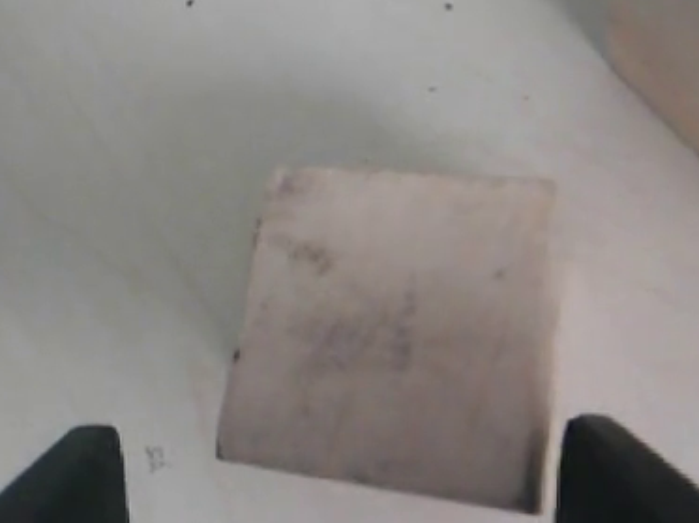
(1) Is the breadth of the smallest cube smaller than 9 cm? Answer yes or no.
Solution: yes
